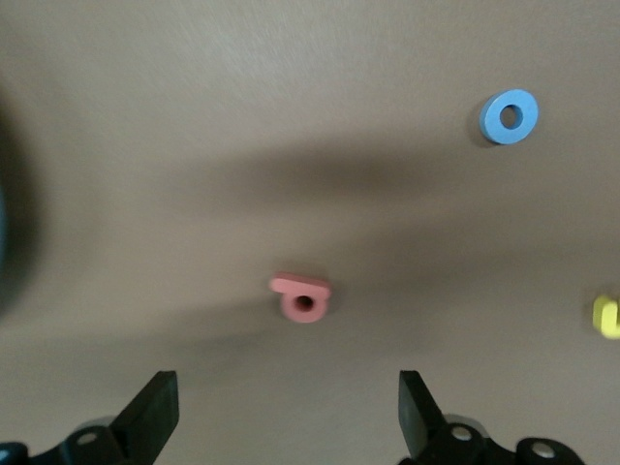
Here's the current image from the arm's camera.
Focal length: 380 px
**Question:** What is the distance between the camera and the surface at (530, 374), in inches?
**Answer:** 9.2 inches.

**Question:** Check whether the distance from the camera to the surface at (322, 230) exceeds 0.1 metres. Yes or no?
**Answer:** Yes.

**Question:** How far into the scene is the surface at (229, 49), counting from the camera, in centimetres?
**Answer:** 17.2 centimetres.

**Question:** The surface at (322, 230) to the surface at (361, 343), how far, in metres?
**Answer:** 0.076 metres.

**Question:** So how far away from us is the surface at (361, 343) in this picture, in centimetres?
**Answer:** 22.5 centimetres.

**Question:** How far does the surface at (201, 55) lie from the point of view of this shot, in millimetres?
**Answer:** 172 millimetres.

